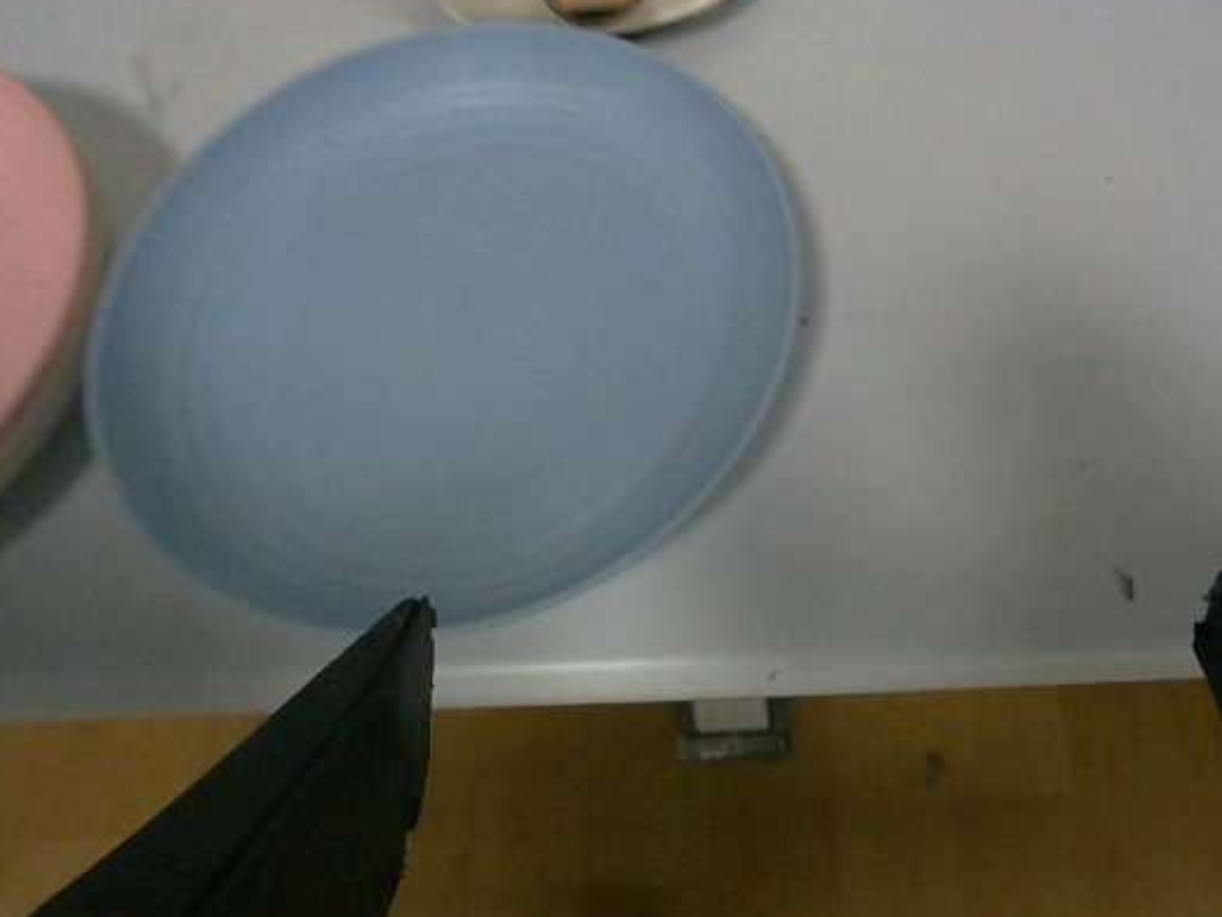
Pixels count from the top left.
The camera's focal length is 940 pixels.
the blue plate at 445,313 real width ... 22.9 cm
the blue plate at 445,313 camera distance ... 32.5 cm
